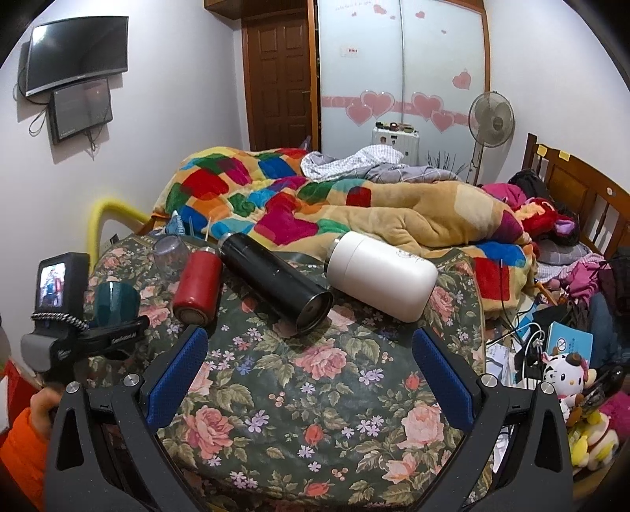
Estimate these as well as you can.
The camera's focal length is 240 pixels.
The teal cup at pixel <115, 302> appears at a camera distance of 9.0 in.
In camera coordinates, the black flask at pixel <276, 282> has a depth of 11.7 in.
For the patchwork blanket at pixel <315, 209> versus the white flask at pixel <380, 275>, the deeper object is the patchwork blanket.
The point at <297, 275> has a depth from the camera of 11.8 in.
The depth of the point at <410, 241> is 22.5 in.
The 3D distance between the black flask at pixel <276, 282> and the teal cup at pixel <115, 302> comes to 8.3 in.
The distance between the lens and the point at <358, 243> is 12.0 in.
